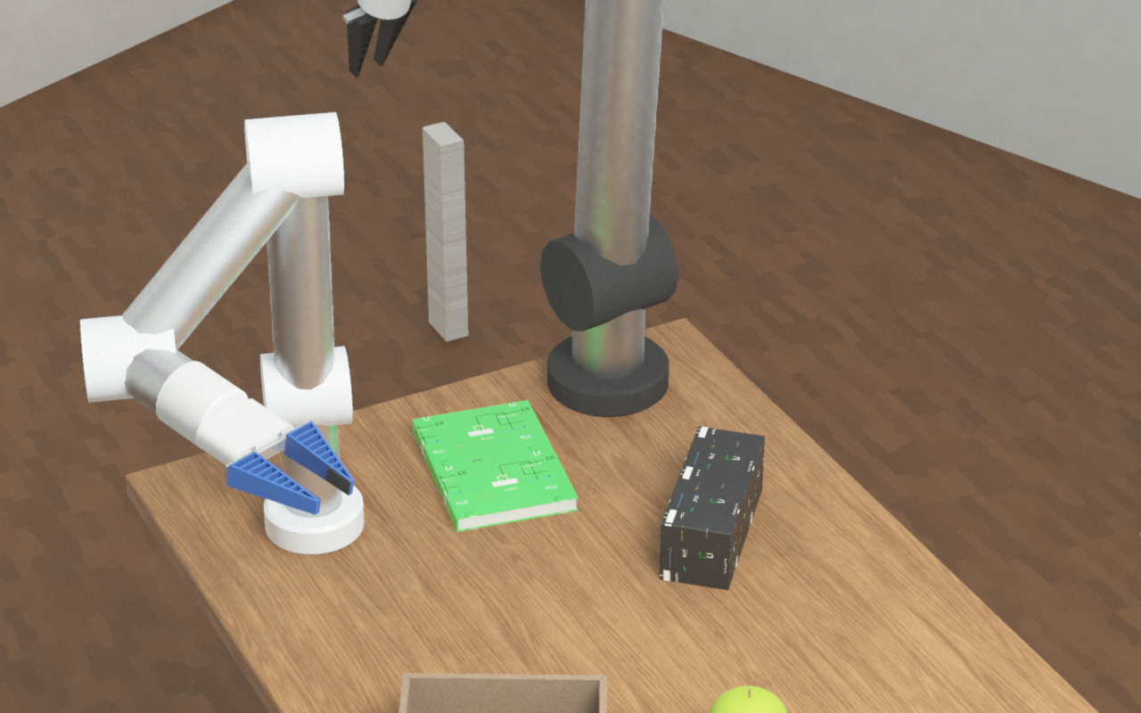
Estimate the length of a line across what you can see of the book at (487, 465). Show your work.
True span: about 13.8 cm
Edges: (432, 475), (554, 454)
Apparent span = sqrt((554 - 432)^2 + (475 - 454)^2) = 124 px
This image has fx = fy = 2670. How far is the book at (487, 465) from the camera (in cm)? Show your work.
Distance = focal length * true span / apparent span = 2670 * 13.8 / 124 = 297.1 cm
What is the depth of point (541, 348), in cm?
466.2
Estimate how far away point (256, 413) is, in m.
2.516
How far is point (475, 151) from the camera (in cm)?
526.3
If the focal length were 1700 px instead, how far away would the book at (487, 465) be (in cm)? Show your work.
Distance = focal length * true span / apparent span = 1700 * 13.8 / 124 = 189.2 cm
